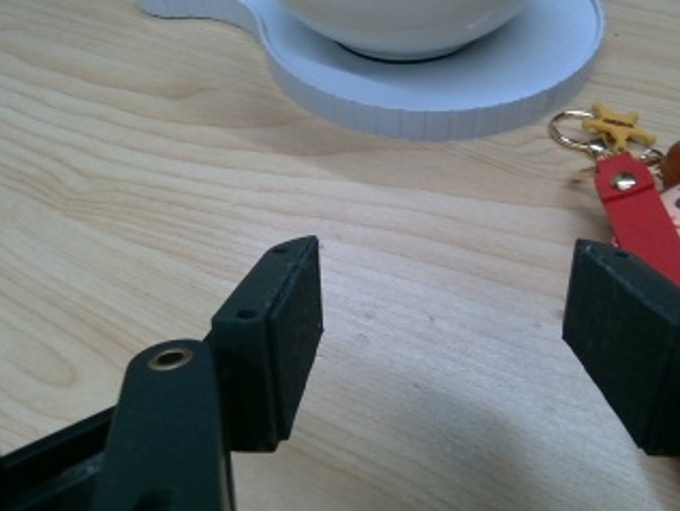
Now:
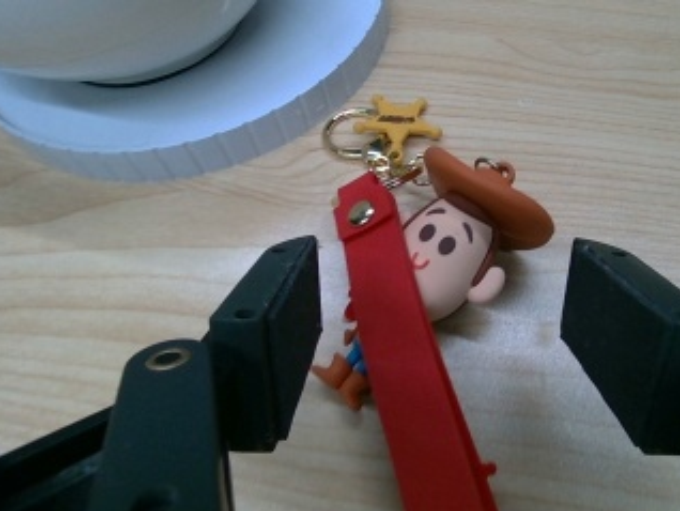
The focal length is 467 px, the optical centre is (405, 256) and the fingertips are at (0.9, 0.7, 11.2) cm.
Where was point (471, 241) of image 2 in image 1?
out of view
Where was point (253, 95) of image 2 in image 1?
[503, 84]
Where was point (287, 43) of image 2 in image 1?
[525, 50]
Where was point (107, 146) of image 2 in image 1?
[384, 103]
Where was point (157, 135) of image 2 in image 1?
[420, 103]
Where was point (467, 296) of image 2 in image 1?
out of view
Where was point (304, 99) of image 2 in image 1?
[545, 94]
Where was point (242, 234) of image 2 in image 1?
[487, 190]
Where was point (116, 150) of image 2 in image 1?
[394, 107]
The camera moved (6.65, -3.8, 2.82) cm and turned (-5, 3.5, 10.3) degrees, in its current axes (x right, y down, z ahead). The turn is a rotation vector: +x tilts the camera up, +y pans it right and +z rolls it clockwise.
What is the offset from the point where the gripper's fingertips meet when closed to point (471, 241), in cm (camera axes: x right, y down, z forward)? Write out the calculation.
In image 1: out of view, so can't triangulate
Estimated depth ≈ 11.6 cm
Right of the camera = (x − centre x) × depth ÷ focal length = (471 − 405) × 11.6 ÷ 467 = 1.6 cm
Down from the camera = (y − centre y) × depth ÷ focal length = (241 − 256) × 11.6 ÷ 467 = -0.4 cm
From the fingertips = (right, down, depth) − fingertips = (1.6, -0.4, 11.6) − (0.9, 0.7, 11.2) = (0.7, -1.1, 0.4) cm
Would the fingertips close on that exact spot? maybe
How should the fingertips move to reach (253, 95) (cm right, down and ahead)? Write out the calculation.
In image 1: (503, 84)
Lens distortion: small
With the camera's turn undone = (503, 84) rotated by (5, -3.5, -10.3) degrees = (440, 25)
Disparity in x = 440 − 253 = 187 px
Pixels from centre = 440 − 405 = 35 px
Depth = (focal length × move right − pixels from centre × move ahead) ÷ disparity = (467 × 6.65 − 35 × 2.82) ÷ 187 = (3105.55 − 98.7) ÷ 187 = 3006.85 ÷ 187 = 16.1 cm
Right of the camera = (x − centre x) × depth ÷ focal length = (253 − 405) × 16.1 ÷ 467 = -5.2 cm
Down from the camera = (y − centre y) × depth ÷ focal length = (95 − 256) × 16.1 ÷ 467 = -5.6 cm
From the fingertips = (right, down, depth) − fingertips = (-5.2, -5.6, 16.1) − (0.9, 0.7, 11.2) = (-6.1, -6.3, 4.9) cm
Would the fingertips close on that exact spot? no
